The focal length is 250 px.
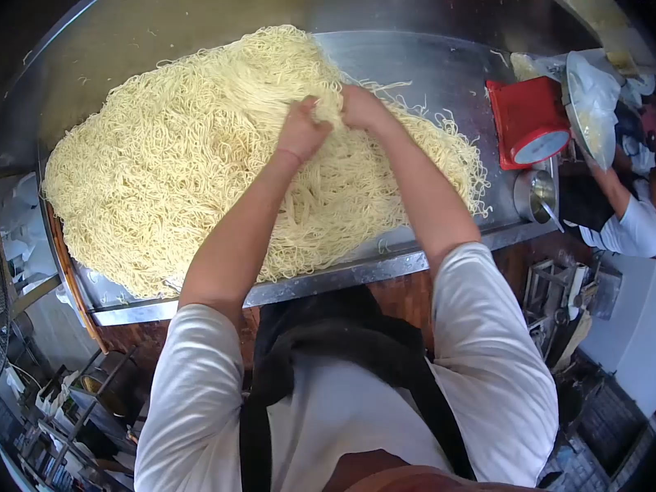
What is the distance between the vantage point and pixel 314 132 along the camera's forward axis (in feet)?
1.216

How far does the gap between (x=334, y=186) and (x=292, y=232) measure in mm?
126

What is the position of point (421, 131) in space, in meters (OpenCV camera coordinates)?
(0.195, -0.235, 0.458)

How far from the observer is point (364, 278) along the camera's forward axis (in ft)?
1.895

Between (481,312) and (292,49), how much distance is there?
1.714 feet

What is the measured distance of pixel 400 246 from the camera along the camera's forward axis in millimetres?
596

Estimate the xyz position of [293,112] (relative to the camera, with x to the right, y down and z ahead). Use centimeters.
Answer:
(-5.4, -21.8, 37.0)

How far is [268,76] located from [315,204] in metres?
0.266

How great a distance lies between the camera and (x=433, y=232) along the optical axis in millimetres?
349

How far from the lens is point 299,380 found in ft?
0.785

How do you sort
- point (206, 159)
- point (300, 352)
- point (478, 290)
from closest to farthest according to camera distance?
point (478, 290) < point (300, 352) < point (206, 159)

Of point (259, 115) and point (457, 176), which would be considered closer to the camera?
point (259, 115)

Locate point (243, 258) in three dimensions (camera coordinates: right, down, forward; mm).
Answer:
(-107, 15, 309)

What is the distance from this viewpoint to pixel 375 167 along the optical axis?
1.525 ft

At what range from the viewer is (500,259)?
182.0 centimetres

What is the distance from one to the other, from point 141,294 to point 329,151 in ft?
1.985

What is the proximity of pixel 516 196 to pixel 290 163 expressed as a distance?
669 mm

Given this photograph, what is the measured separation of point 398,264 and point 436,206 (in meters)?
0.256

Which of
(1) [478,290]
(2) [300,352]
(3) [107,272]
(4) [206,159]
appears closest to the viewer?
(1) [478,290]

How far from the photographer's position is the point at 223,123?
17.10 inches

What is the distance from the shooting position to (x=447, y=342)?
0.255 m
